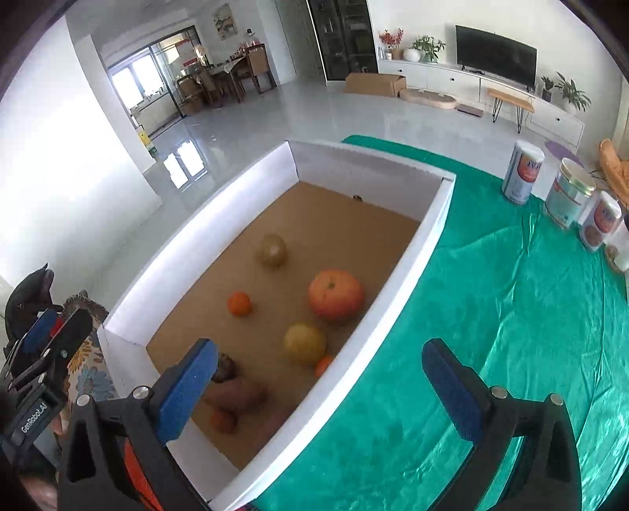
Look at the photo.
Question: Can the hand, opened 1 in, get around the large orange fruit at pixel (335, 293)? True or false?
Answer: false

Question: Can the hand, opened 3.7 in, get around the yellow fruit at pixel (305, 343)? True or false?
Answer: true

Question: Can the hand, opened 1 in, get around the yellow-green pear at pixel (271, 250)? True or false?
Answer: false

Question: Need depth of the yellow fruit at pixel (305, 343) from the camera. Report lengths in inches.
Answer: 10.1

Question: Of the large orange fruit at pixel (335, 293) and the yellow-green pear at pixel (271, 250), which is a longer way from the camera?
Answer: yellow-green pear

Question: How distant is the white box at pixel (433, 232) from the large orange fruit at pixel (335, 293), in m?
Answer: 0.130

